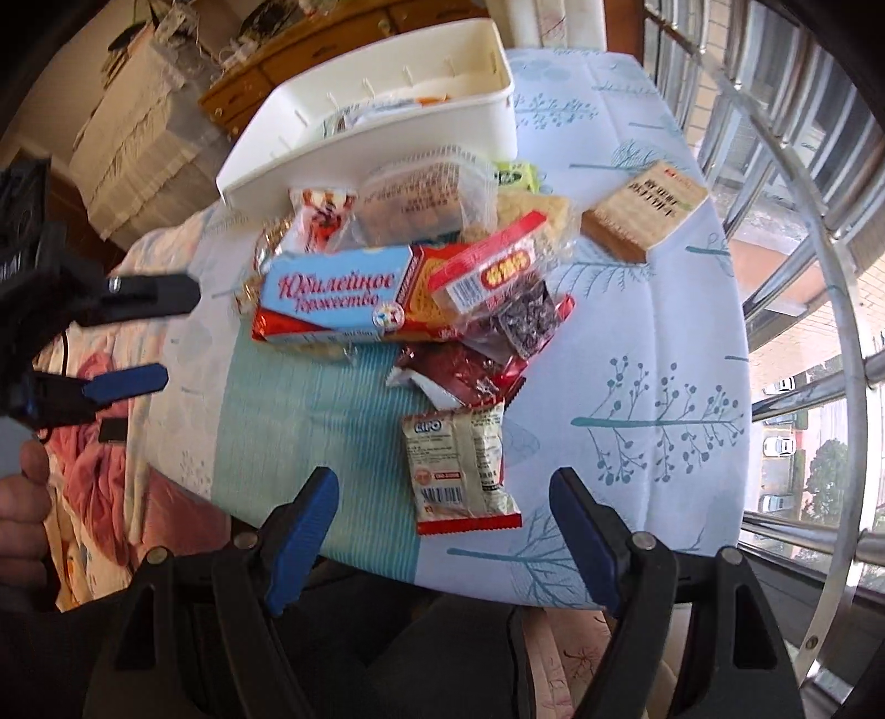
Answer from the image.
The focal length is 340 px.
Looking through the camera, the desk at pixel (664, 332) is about 7.8 inches away.
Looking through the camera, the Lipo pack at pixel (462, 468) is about 7.7 inches away.
